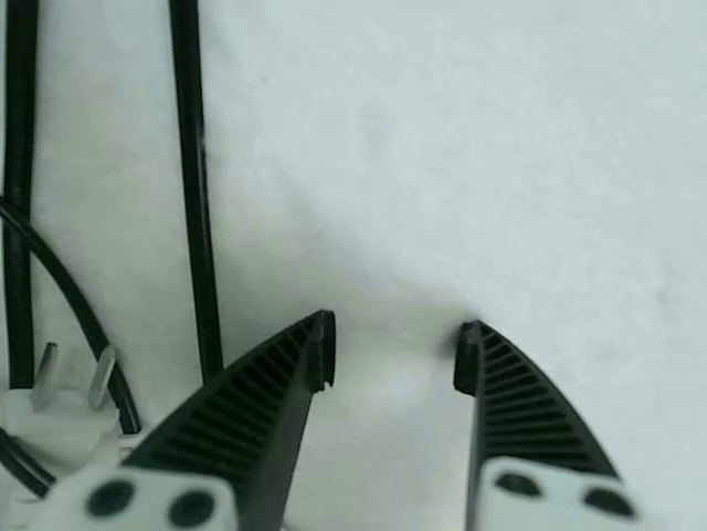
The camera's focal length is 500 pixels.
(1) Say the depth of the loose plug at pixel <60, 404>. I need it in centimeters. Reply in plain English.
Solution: In this image, the depth of the loose plug at pixel <60, 404> is roughly 14.1 cm.
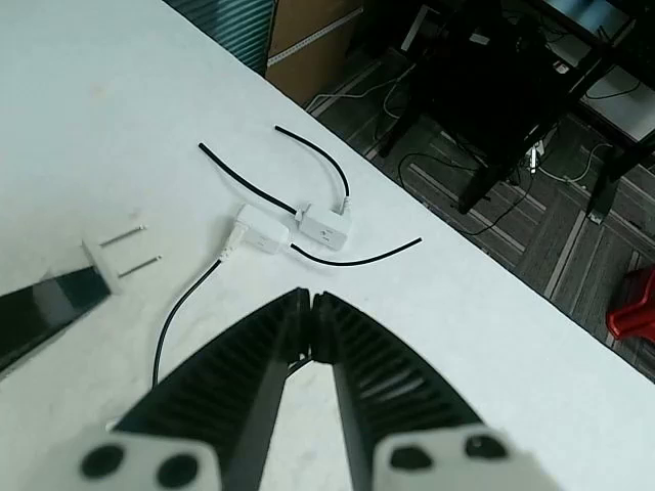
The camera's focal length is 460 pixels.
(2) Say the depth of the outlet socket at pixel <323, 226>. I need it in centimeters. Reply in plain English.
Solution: In this image, the depth of the outlet socket at pixel <323, 226> is roughly 44.1 cm.
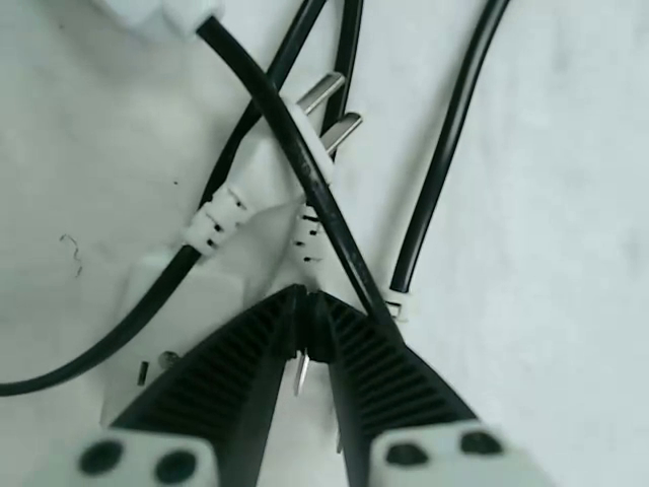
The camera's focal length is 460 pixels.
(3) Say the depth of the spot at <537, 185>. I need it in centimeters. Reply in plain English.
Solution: In this image, the depth of the spot at <537, 185> is roughly 12.7 cm.
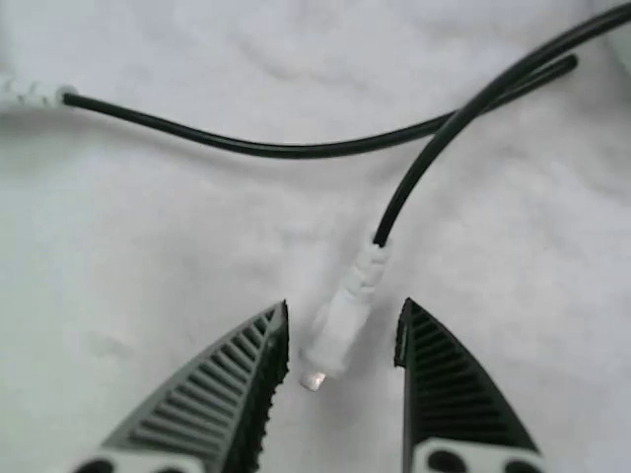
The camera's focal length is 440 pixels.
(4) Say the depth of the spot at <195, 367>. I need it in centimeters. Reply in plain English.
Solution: In this image, the depth of the spot at <195, 367> is roughly 9.9 cm.
